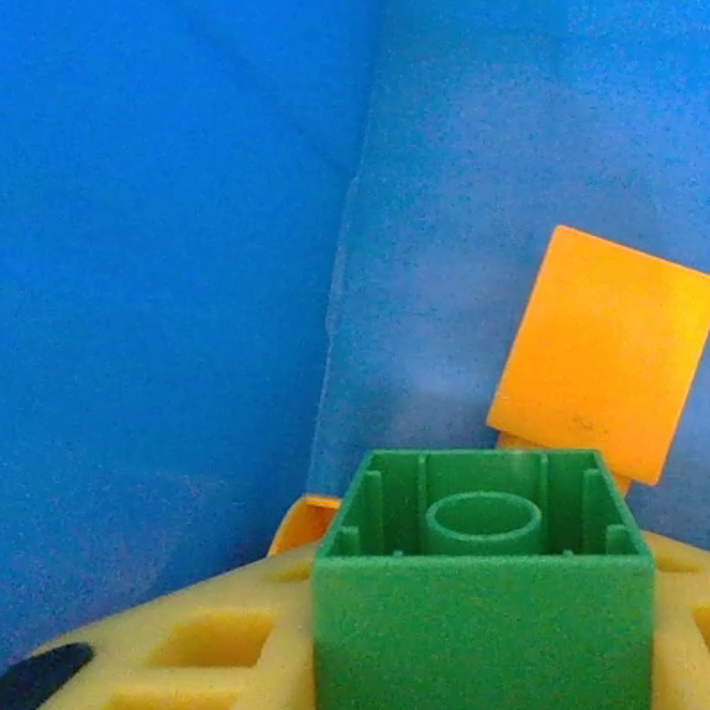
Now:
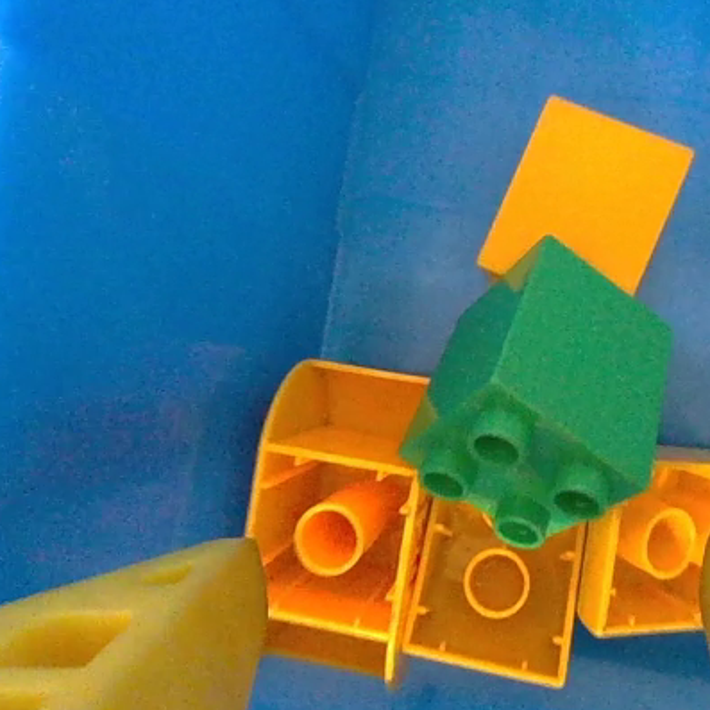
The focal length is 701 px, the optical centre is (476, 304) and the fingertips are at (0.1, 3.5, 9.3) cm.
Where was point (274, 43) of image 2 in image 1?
[255, 152]
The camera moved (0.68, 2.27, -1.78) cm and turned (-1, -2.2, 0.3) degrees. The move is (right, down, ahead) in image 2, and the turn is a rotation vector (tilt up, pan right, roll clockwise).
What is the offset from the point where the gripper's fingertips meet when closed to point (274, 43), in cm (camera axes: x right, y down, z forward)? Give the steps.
Match in image 1: (255, 152)
Lens distortion: small
With the camera's turn undone = (255, 152) rotated by (1, 2.2, -0.3) degrees = (283, 142)
Shift in y = 142 - 43 = 99 px
Pixels from centre = 142 - 304 = -162 px
Depth = (focal length * move down - pixels from centre * move ahead) / shift = (701 * 2.27 - (-162) * (-1.78)) / 99 = (1591.27 - 288.36) / 99 = 1302.91 / 99 = 13.2 cm
Right of the camera = (x - centre x) * depth / focal length = (274 - 476) * 13.2 / 701 = -3.8 cm
Down from the camera = (y - centre y) * depth / focal length = (43 - 304) * 13.2 / 701 = -4.9 cm
Offset = (right, down, depth) - fingertips = (-3.8, -4.9, 13.2) - (0.1, 3.5, 9.3) = (-3.9, -8.4, 3.9) cm
Would closing now pinch that exact spot? no
